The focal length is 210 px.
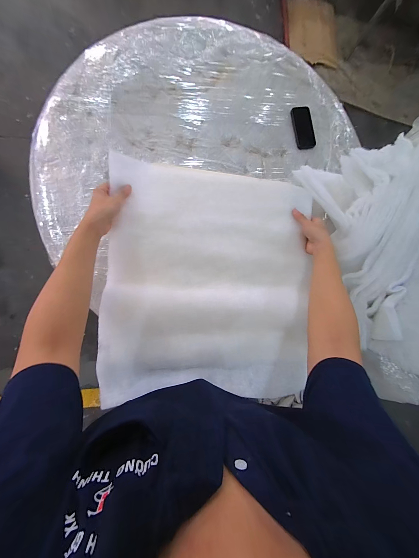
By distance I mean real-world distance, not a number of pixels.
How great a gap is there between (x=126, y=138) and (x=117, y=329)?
0.580 metres

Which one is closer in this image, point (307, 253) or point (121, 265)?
point (121, 265)

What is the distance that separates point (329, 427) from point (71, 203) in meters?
0.796

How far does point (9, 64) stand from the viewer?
50.63 inches

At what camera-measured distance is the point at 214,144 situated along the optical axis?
2.390 ft

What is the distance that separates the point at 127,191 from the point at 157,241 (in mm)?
132

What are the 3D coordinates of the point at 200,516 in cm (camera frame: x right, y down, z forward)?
(-0.7, 18.3, 16.4)

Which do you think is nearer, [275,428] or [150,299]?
[275,428]

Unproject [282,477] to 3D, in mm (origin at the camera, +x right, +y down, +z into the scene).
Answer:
(65, 176, 188)

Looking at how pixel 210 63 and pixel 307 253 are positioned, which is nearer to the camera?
pixel 307 253

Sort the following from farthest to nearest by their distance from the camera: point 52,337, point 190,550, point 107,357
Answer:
point 107,357 > point 52,337 > point 190,550

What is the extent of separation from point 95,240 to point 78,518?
1.303 ft

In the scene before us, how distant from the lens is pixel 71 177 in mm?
636

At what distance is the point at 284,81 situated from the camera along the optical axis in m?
0.767

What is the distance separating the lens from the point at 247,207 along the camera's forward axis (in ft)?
1.868

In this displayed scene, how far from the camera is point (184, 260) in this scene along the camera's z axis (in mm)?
531

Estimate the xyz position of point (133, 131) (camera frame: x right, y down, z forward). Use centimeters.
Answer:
(-24.4, -47.1, 67.8)

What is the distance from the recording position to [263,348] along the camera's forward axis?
55.2 centimetres

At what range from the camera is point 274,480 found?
0.186m

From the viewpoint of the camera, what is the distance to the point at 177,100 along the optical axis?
723 millimetres

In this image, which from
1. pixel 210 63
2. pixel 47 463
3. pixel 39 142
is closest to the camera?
pixel 47 463

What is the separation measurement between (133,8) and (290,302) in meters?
2.387

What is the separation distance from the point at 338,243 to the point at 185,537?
0.676 meters
